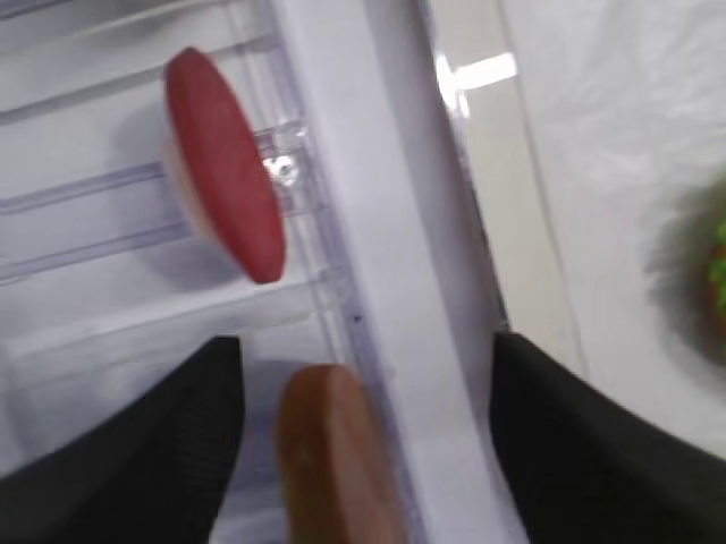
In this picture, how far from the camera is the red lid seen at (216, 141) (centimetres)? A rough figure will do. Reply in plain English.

Measured from the camera, the red lid seen at (216, 141) is 18 cm away.

